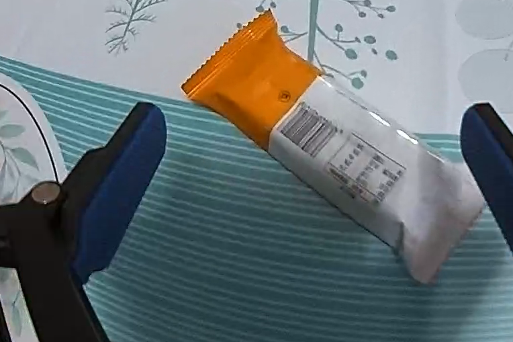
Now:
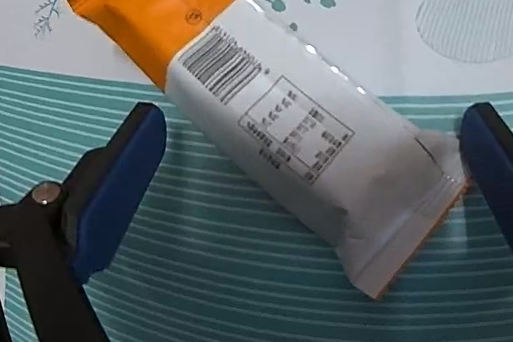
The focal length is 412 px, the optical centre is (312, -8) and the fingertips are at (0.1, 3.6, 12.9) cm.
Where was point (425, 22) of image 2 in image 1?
[465, 78]
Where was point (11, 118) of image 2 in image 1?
[85, 128]
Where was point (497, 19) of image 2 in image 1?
out of view
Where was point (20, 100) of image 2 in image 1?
[94, 112]
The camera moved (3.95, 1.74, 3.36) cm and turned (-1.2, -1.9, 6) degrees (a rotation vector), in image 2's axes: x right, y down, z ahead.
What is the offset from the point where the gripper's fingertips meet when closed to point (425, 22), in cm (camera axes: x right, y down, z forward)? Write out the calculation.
Match in image 1: (465, 78)
Lens distortion: too large to triangulate
Estimated depth ≈ 14.0 cm
Right of the camera = (x - centre x) × depth / focal length = (425 - 312) × 14.0 / 412 = 3.8 cm
Down from the camera = (y - centre y) × depth / focal length = (22 - (-8)) × 14.0 / 412 = 1.0 cm
From the fingertips = (right, down, depth) - fingertips = (3.8, 1.0, 14.0) - (0.1, 3.6, 12.9) = (3.7, -2.6, 1.1) cm
Between the fingers? no
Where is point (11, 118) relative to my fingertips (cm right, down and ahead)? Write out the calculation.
Match in image 1: (85, 128)
Lens distortion: too large to triangulate
Estimated depth ≈ 14.5 cm
Right of the camera ≈ -13.9 cm
Down from the camera ≈ 5.8 cm
From the fingertips = (right, down, depth) - fingertips = (-13.9, 5.8, 14.5) - (0.1, 3.6, 12.9) = (-14.0, 2.2, 1.6) cm
Between the fingers? no
